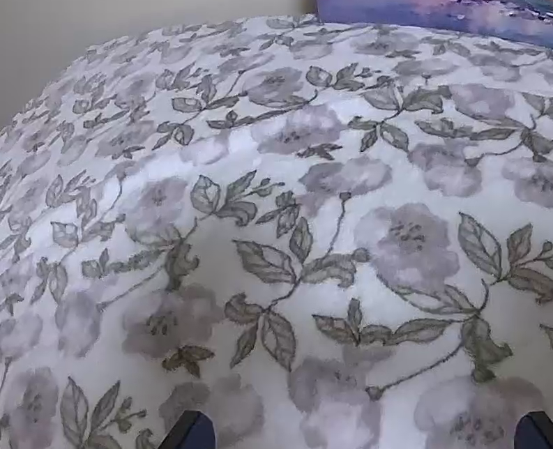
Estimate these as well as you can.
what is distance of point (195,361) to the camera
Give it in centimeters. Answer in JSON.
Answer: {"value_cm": 25.3}
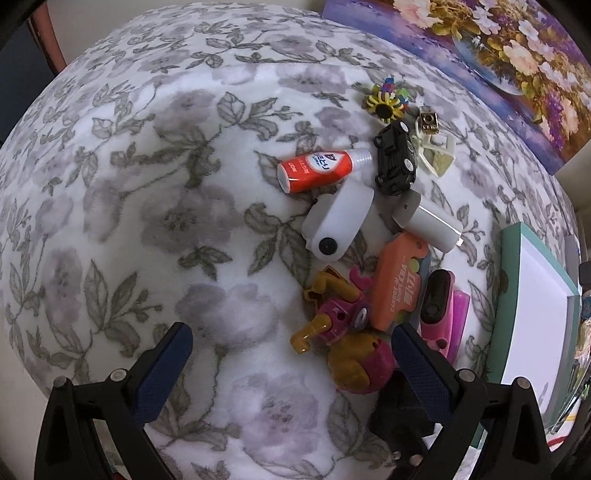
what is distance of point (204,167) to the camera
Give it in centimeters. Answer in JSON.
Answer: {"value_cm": 16.8}
